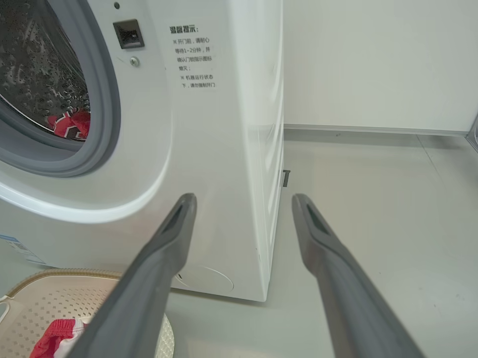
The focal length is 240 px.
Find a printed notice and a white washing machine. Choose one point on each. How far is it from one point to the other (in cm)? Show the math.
Printed notice: pixel (191, 43), depth ≈ 17.2 cm
White washing machine: pixel (100, 103), depth ≈ 23.7 cm
Offset in the image plane ≈ 10.3 cm
Depth offset = 23.7 - 17.2 = 6.5 cm
Straight-line distance = √(offset in the image plane² + depth offset²) = √(10.3² + 6.5²) = 12.2 cm
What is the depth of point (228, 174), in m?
0.24
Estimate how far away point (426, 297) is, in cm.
43.2
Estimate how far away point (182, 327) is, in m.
0.43
